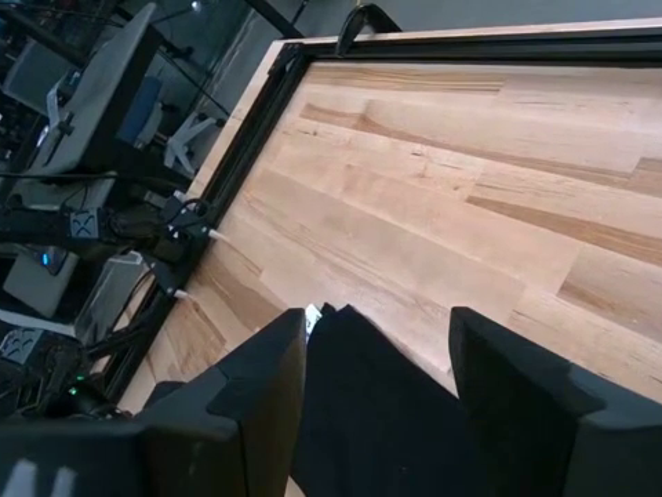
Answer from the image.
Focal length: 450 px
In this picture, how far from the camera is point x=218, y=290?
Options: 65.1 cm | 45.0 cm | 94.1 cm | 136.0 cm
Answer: 65.1 cm
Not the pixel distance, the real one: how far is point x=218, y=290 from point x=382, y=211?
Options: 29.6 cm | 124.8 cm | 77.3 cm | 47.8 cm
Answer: 29.6 cm
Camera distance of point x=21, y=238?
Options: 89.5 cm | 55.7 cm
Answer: 55.7 cm
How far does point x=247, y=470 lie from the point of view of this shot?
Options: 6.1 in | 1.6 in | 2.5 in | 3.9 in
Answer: 2.5 in
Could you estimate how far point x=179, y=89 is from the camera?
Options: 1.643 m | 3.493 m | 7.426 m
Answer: 3.493 m
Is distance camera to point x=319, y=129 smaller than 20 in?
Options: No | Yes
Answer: No
